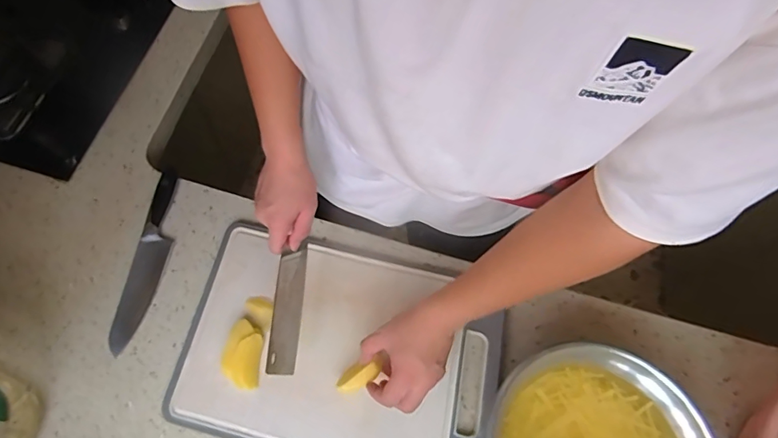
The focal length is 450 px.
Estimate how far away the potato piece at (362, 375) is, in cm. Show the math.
Edges: (336, 387), (382, 363)
True size parallel to the image plane ~ 6.8 cm
Apparent size = sqrt((382 - 336)**2 + (387 - 363)**2) = 52 px
Distance = focal length * true size / apparent size = 450 * 6.8 / 52 = 58.8 cm
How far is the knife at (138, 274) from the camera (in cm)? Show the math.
Edges: (176, 175), (117, 356)
True size parallel to the image plane ~ 28.9 cm
Apparent size = sqrt((176 - 117)**2 + (356 - 175)**2) = 190 px
Distance = focal length * true size / apparent size = 450 * 28.9 / 190 = 68.4 cm
